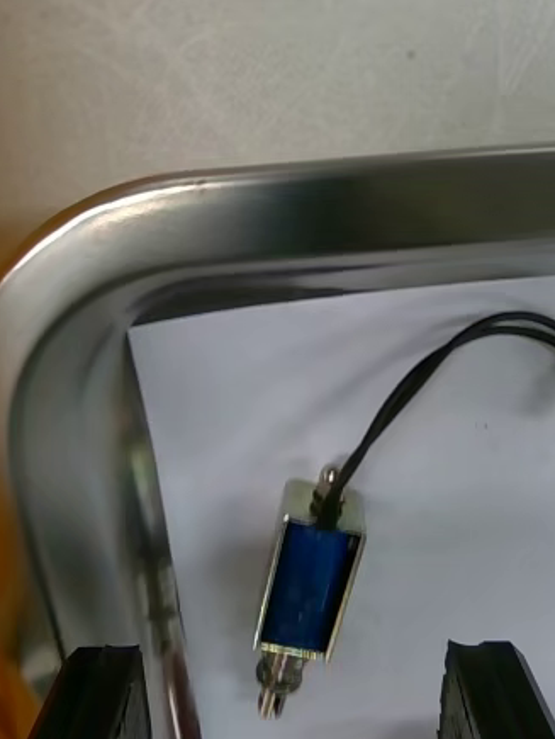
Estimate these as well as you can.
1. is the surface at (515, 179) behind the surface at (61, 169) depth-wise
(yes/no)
no
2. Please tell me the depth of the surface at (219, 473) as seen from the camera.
12.7 cm
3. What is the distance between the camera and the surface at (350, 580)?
12.2 cm
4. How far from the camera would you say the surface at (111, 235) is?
8.6 cm
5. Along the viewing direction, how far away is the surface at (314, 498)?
12.5 cm
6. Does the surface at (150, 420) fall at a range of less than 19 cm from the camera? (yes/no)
yes
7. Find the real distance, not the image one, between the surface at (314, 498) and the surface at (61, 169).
7.3 cm
